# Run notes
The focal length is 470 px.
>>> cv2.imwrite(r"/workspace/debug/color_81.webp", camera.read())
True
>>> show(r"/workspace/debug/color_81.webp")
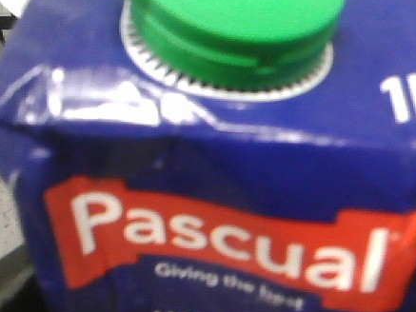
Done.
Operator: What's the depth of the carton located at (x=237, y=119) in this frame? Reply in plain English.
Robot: It's 0.052 m away.
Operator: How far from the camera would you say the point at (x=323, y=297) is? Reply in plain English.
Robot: Looks like 0.066 m.
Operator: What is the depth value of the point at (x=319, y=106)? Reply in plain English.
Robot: It's 0.054 m away.
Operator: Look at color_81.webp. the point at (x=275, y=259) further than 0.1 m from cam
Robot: no
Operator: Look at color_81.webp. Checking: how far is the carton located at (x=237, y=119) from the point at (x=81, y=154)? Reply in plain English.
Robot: ~0.019 m
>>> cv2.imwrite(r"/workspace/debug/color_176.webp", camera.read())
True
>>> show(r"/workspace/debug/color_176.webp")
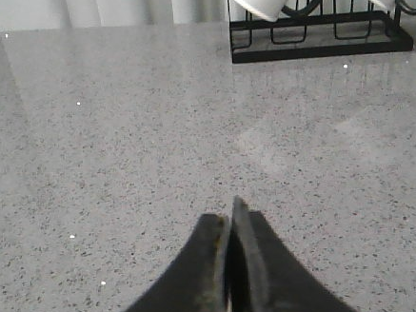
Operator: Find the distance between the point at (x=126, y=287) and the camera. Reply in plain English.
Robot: Approximately 0.292 m.
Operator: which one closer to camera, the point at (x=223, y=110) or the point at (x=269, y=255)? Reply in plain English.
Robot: The point at (x=269, y=255), by the look of it.
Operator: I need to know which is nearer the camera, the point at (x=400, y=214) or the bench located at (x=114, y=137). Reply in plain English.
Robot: Going with the point at (x=400, y=214).
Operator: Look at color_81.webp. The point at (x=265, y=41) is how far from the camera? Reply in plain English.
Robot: Roughly 0.050 m from the viewpoint.
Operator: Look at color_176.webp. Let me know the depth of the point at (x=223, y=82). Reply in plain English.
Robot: Somewhere near 0.538 m.
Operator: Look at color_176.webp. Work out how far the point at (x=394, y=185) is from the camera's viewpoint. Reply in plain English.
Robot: It's 0.350 m away.
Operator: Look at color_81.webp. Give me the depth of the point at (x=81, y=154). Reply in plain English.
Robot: Approximately 0.055 m.
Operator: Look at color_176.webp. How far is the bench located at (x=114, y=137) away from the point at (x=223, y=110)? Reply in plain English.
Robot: Approximately 0.112 m.
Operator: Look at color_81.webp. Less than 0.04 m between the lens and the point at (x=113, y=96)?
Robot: no
